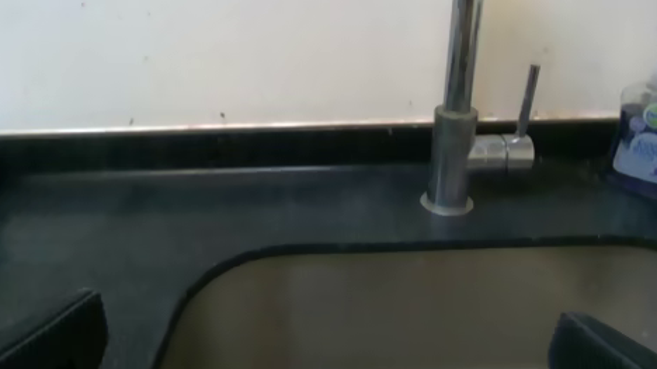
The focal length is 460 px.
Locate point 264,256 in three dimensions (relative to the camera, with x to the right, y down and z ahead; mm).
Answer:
(-47, 53, 345)

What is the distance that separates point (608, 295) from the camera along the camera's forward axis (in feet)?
1.155

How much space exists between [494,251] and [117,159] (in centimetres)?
34.7

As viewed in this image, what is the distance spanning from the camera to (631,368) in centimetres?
7.4

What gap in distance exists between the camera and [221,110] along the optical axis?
1.405 ft

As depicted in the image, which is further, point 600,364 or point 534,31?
point 534,31

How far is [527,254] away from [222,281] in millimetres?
226

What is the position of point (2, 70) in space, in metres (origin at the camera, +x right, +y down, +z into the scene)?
(-0.299, -0.105, 0.414)

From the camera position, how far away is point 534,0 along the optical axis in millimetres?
390

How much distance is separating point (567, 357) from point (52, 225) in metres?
0.402

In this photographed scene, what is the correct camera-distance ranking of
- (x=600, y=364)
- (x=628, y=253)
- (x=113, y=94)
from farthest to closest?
(x=113, y=94) > (x=628, y=253) > (x=600, y=364)

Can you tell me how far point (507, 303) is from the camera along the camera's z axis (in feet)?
1.181

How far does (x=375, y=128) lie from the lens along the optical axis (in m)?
0.418

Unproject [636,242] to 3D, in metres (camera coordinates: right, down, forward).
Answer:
(0.231, 0.043, 0.341)

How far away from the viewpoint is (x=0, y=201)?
0.418 metres

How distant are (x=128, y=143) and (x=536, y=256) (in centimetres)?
36.6

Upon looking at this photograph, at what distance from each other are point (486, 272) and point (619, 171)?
0.526ft

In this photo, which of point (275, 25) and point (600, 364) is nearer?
point (600, 364)

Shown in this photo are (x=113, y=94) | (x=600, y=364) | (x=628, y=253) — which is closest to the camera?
(x=600, y=364)

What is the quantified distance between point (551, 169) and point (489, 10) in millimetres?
156

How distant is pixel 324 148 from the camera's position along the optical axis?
42.8cm

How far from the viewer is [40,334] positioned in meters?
0.077

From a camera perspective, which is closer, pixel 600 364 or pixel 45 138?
pixel 600 364
